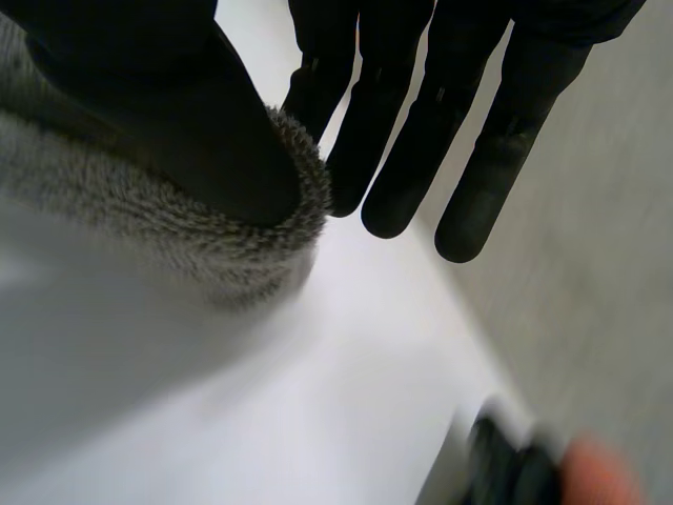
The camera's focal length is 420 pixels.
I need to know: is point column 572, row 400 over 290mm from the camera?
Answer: yep
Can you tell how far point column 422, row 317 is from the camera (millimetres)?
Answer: 388
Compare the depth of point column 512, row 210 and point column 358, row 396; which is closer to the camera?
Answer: point column 358, row 396
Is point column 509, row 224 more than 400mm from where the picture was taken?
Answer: yep
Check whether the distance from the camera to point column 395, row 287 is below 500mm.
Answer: yep
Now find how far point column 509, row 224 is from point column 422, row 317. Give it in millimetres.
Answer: 308
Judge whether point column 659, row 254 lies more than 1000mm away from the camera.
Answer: nope
